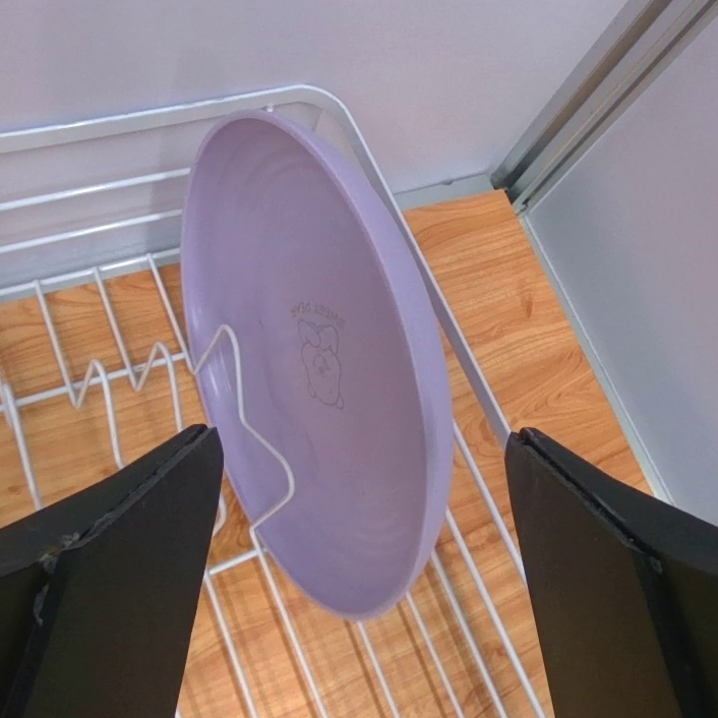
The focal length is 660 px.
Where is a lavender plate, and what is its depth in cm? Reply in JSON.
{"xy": [321, 381], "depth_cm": 27.4}
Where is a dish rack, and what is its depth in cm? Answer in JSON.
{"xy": [84, 381], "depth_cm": 32.4}
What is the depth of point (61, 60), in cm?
24.3
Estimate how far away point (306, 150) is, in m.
0.20
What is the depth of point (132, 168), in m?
0.31
